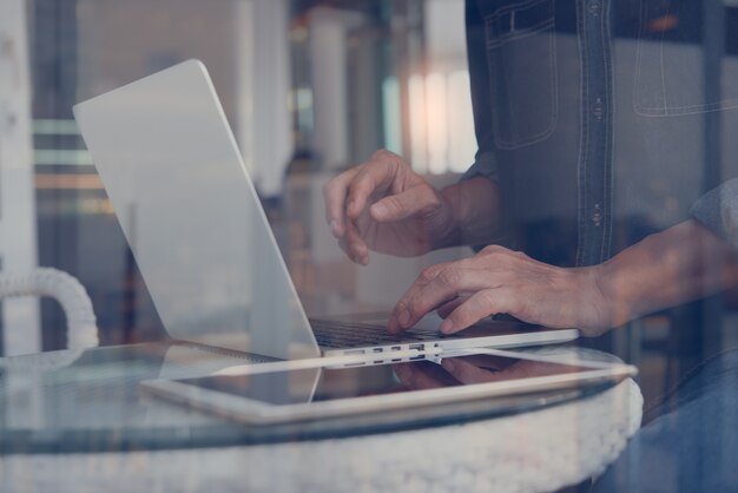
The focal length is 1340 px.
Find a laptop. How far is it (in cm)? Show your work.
Position in the image: (226, 234)
Endpoints: (74, 110), (545, 343)
Size in pixels = sqrt((545 - 74)^2 + (343 - 110)^2) = 525 px
True size ≈ 35.2 cm
Depth = focal length * true size / size in pixels = 1340 * 35.2 / 525 = 89.8 cm
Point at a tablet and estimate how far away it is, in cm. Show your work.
Position in the image: (386, 387)
Endpoints: (145, 390), (633, 369)
Size in pixels = sqrt((633 - 145)^2 + (390 - 369)^2) = 488 px
True size ≈ 26.9 cm
Depth = focal length * true size / size in pixels = 1340 * 26.9 / 488 = 73.9 cm
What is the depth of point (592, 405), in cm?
73.5
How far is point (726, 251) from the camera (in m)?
1.06
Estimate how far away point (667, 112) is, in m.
1.18
